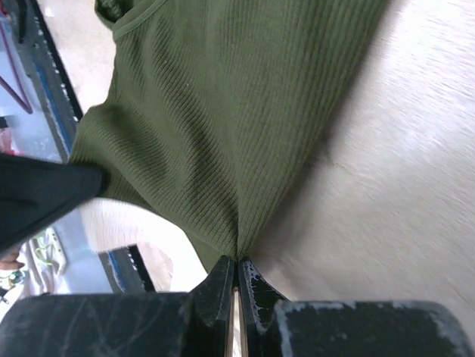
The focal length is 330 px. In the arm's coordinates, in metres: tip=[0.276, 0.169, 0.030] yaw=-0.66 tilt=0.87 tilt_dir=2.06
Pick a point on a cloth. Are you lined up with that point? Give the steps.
Cloth: pixel (237, 61)
Where the gripper would land if it went straight down: (273, 238)
Offset right in the picture ≈ -0.012 m
Offset up in the picture ≈ 0.082 m
Picture right, in the arm's axes = (cos(yaw), sin(yaw)) = (cos(-0.66), sin(-0.66)) = (0.790, -0.613)
Picture up, in the arm's axes = (-sin(yaw), cos(yaw)) = (0.613, 0.790)
Move = offset right * picture right + offset up * picture up = -0.012 * (0.790, -0.613) + 0.082 * (0.613, 0.790) = (0.041, 0.072) m
New position = tip + move = (0.276, 0.169) + (0.041, 0.072) = (0.317, 0.241) m
Distance to move = sqrt(0.041^2 + 0.072^2) = 0.083 m
Lined up (within 0.02 m)? 0.083 >= 0.02, so no
